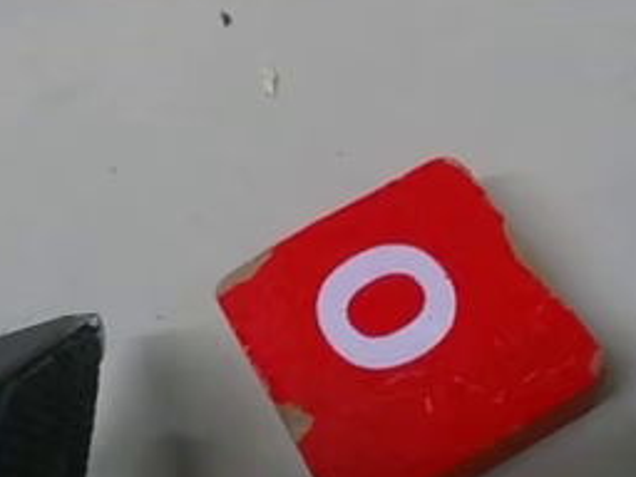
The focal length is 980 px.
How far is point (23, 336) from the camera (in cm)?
9.2
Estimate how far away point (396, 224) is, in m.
0.11
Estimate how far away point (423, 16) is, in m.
0.14
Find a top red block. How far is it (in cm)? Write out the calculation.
Position in the image: (416, 356)
Edges: (337, 212), (489, 466)
Span in pixels = √((489 - 337)² + (466 - 212)²) = 296 px
True span ≈ 3.4 cm
Distance from the camera = focal length × true span / span in pixels = 980 × 3.4 / 296 = 11.3 cm
